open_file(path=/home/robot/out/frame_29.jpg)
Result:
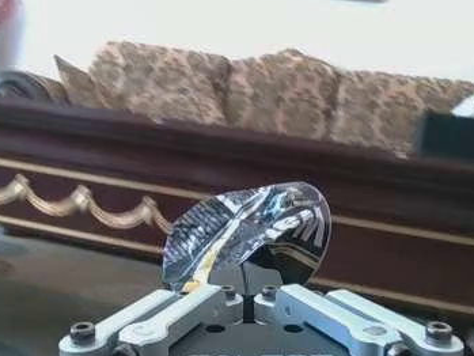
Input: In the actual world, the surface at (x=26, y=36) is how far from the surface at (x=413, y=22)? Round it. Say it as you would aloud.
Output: Two hundred twenty-one centimetres
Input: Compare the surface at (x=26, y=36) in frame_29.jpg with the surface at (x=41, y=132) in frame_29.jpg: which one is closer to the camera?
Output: The surface at (x=41, y=132) in frame_29.jpg
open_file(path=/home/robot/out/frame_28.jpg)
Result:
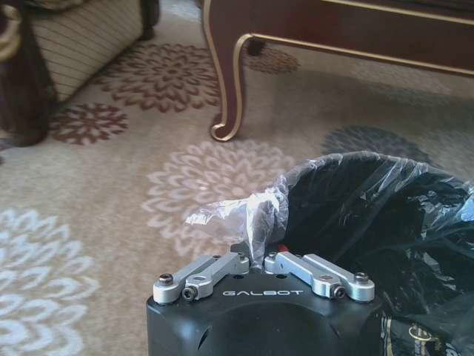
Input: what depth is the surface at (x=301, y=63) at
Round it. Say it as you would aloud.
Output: One hundred thirty-seven centimetres
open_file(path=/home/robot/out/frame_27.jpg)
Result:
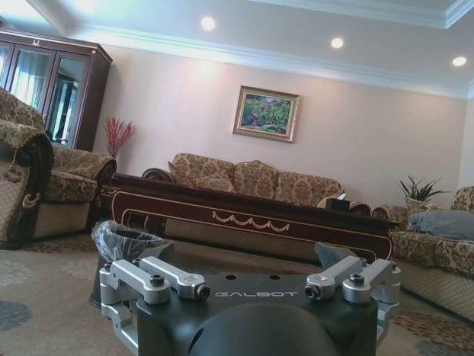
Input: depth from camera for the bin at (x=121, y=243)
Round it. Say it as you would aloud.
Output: One hundred six centimetres
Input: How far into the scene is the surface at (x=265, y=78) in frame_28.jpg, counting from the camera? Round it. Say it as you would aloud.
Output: One hundred twenty-two centimetres
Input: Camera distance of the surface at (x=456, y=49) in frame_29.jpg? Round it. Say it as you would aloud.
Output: Two hundred seventy centimetres
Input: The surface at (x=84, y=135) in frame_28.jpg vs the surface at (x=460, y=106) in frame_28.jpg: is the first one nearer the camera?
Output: Yes
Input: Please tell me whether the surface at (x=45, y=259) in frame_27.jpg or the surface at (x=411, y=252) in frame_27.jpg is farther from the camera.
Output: The surface at (x=411, y=252) in frame_27.jpg
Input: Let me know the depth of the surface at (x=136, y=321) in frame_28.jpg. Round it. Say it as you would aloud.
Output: Fifty centimetres
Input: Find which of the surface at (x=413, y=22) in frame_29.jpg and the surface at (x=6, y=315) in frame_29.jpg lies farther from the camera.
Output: The surface at (x=413, y=22) in frame_29.jpg
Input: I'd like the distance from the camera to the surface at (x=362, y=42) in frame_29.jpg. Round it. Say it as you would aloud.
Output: Two hundred seventy-eight centimetres
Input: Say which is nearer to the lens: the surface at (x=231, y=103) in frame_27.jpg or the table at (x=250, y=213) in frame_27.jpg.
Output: The table at (x=250, y=213) in frame_27.jpg
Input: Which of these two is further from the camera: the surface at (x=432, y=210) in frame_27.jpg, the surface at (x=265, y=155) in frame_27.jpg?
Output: The surface at (x=265, y=155) in frame_27.jpg
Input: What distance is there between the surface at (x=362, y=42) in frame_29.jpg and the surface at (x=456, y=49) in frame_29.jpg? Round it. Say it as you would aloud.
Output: Forty-seven centimetres
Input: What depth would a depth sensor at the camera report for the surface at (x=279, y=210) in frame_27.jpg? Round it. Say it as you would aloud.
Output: One hundred seventy-six centimetres
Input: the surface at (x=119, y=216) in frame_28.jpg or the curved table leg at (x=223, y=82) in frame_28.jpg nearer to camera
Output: The surface at (x=119, y=216) in frame_28.jpg
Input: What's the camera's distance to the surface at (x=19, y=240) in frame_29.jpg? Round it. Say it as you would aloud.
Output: Two hundred seven centimetres
